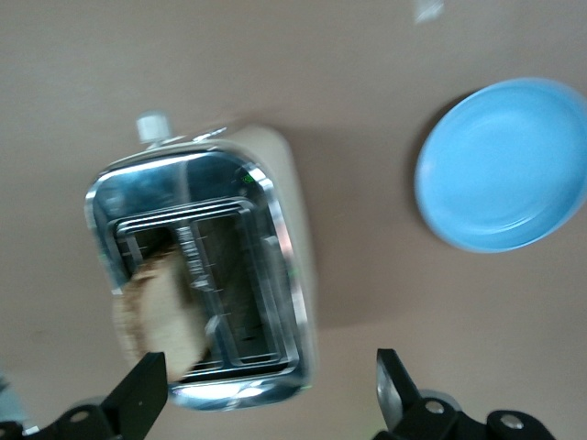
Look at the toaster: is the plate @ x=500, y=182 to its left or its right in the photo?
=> right
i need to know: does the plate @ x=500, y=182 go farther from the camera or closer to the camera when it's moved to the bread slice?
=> closer
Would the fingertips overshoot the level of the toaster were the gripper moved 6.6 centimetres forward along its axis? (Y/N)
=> N
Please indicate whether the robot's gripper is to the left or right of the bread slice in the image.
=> right
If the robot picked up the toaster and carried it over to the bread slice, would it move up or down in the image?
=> down
